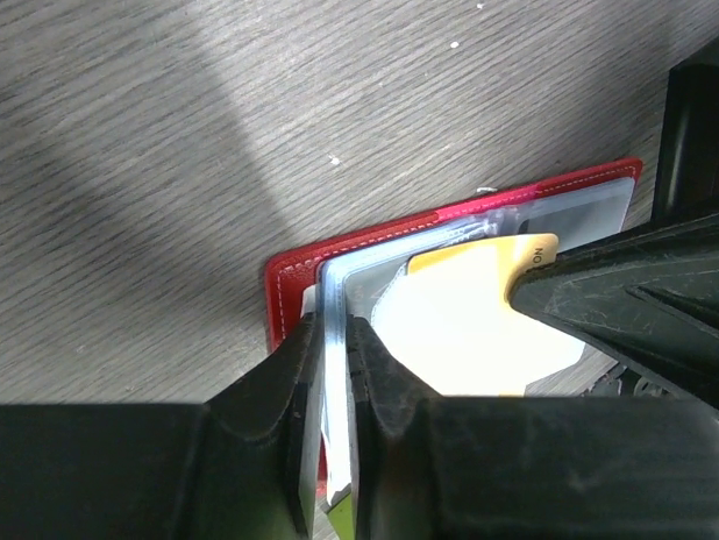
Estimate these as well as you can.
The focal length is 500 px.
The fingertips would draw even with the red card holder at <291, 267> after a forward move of 0.005 metres.
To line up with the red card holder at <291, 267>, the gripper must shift left.
